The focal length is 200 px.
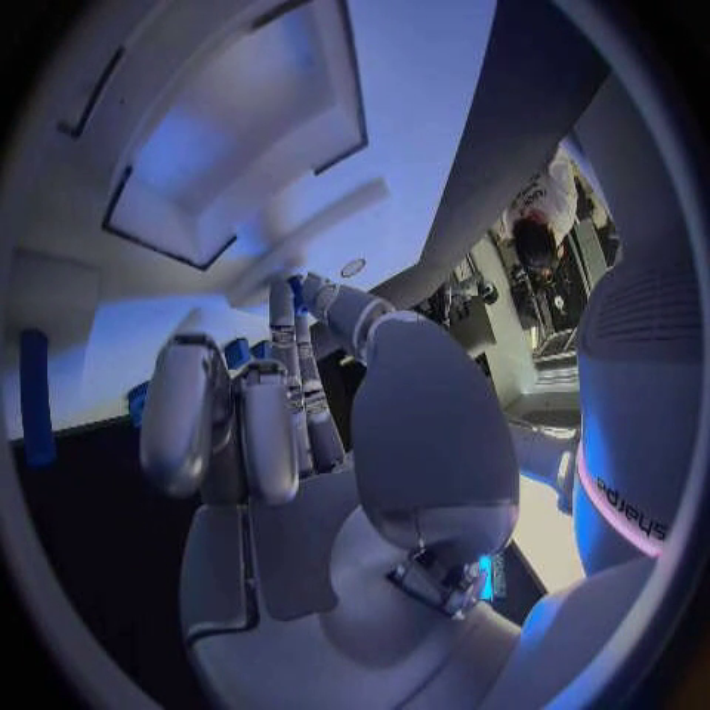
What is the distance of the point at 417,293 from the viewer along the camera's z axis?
0.475 m

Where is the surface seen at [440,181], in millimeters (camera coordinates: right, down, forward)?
(61, -94, 108)

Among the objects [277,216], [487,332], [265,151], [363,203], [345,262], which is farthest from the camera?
[487,332]

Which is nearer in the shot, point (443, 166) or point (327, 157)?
point (327, 157)

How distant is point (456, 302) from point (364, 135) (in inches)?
66.71

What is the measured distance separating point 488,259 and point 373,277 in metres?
3.157

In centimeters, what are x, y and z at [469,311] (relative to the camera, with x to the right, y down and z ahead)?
(97.0, -28.1, 143.5)

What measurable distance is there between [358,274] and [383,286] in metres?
0.103

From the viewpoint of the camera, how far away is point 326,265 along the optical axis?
0.137 metres

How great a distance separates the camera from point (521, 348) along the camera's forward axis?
241.7 centimetres

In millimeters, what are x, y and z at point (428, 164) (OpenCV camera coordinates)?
(45, -87, 89)

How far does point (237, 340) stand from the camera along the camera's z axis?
6.28 inches

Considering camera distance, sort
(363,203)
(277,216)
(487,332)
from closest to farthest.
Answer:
1. (277,216)
2. (363,203)
3. (487,332)

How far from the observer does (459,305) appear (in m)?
1.469

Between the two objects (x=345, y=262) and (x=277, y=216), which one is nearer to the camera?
(x=277, y=216)

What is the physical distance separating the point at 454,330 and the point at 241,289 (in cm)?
163.3

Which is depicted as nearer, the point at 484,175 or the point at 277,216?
the point at 277,216

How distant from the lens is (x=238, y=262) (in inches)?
3.53

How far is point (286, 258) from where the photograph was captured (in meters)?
0.106

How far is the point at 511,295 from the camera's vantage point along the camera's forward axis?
238.8 cm

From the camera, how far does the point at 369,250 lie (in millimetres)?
154

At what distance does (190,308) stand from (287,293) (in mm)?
62

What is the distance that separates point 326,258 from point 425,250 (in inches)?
6.01
